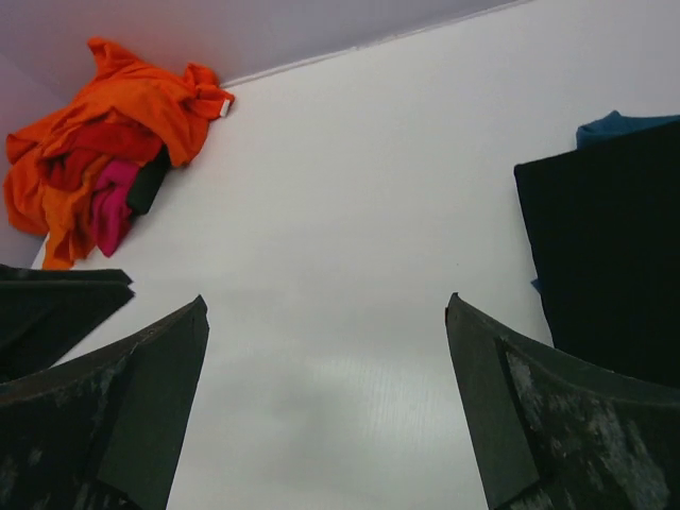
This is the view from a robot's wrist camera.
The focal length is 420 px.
nearest to cam (the point at (x=346, y=68)|the point at (x=463, y=432)) = the point at (x=463, y=432)
Distance (the point at (x=352, y=200), the point at (x=122, y=232)) = 38.0 cm
the point at (x=429, y=421) distance from lens = 33.2 cm
the point at (x=205, y=463) z distance from camera = 40.1 cm
estimated 3D distance, the point at (x=429, y=421) to the point at (x=463, y=432) = 2.8 cm
